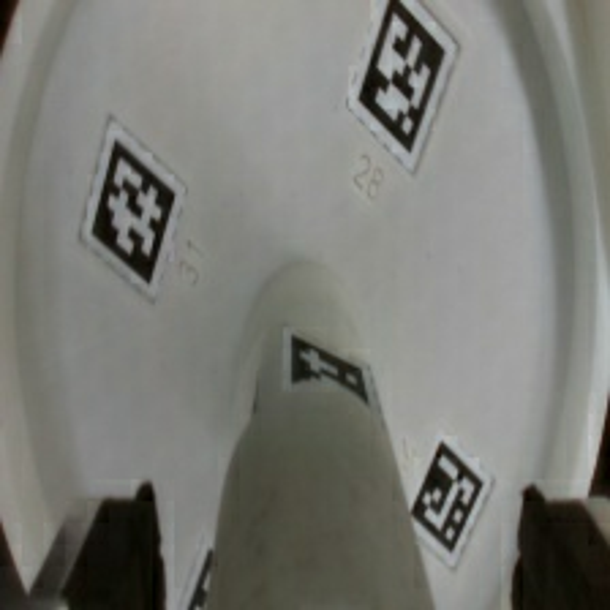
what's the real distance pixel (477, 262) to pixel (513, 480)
That's roughly 5.1 cm.
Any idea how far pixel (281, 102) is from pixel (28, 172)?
My estimate is 7.9 cm.
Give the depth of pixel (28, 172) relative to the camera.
Pixel (28, 172) sits about 13.3 cm away.
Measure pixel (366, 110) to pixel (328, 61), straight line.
I'd say 1.5 cm.
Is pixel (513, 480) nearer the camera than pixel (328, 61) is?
no
